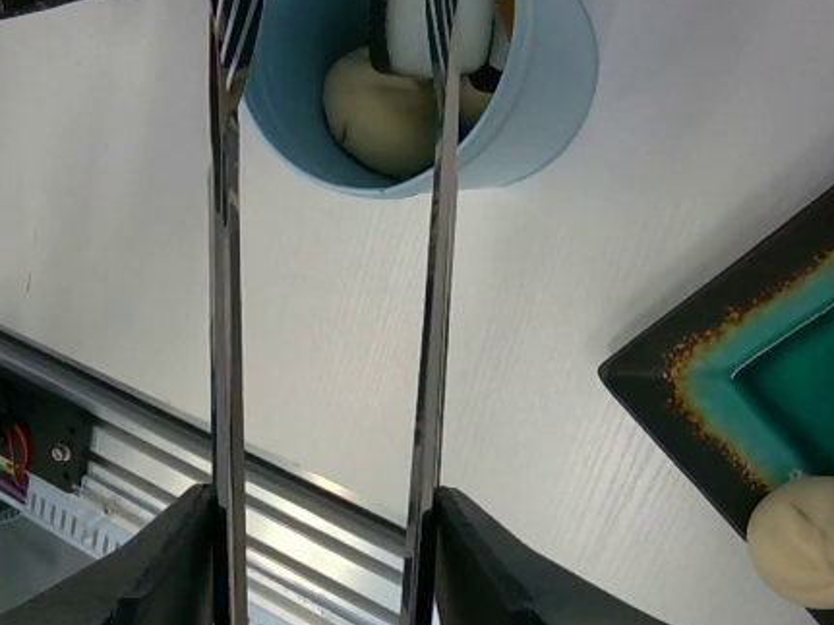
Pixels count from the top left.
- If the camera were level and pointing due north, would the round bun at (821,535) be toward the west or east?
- East
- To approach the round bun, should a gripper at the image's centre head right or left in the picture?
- Right
